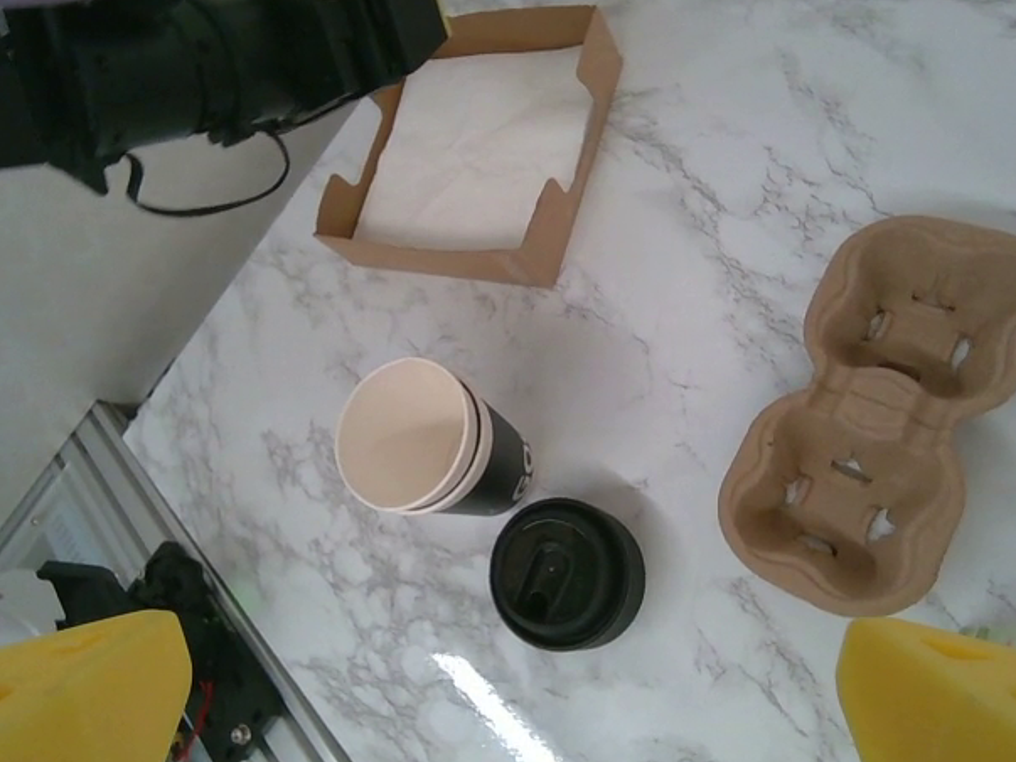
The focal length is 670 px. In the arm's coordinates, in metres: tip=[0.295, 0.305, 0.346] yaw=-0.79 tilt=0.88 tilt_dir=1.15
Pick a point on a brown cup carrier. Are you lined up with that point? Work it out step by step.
Brown cup carrier: pixel (925, 322)
Going straight down, the gripper lands at: (751, 647)
Error right in the image ≈ 0.119 m
Error up in the image ≈ 0.174 m
Image right, in the arm's axes = (cos(yaw), sin(yaw)) = (cos(-0.79), sin(-0.79)) = (0.704, -0.710)
Image up, in the arm's axes = (-sin(yaw), cos(yaw)) = (0.710, 0.704)
Move = error right × image right + error up × image up = 0.119 × (0.704, -0.710) + 0.174 × (0.710, 0.704) = (0.207, 0.038) m
Goal = tip + move = (0.295, 0.305) + (0.207, 0.038) = (0.502, 0.343) m
Length of the move = √(0.207² + 0.038²) = 0.210 m
Lined up (within 0.02 m)? 0.210 ≥ 0.02, so no
